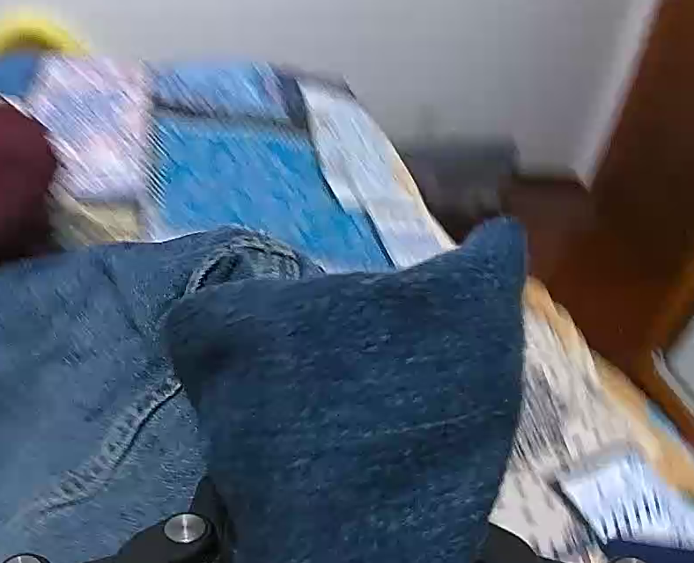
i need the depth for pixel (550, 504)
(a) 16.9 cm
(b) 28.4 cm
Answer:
b
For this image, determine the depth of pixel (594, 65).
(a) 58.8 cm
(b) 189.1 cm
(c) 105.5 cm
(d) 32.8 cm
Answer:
b
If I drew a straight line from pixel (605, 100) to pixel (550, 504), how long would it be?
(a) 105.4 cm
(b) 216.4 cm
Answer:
b
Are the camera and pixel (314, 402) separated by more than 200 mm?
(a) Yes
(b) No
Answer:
b
